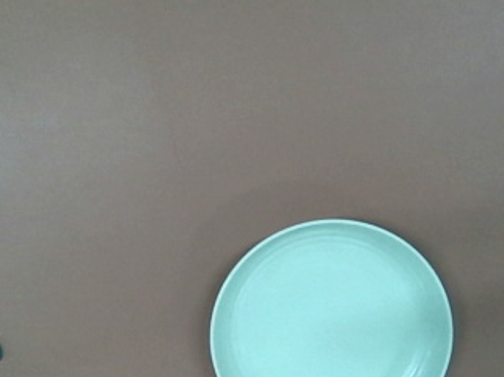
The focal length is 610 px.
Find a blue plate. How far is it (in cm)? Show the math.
Location: (333, 332)
Edge pixels: (211, 335), (451, 335)
Size in pixels = 451 - 211 = 240 px
Physical size ~ 19.9 cm
Depth = focal length * physical size / size in pixels = 610 * 19.9 / 240 = 50.6 cm
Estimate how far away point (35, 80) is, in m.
0.496
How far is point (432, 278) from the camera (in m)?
0.491
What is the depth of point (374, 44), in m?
0.479
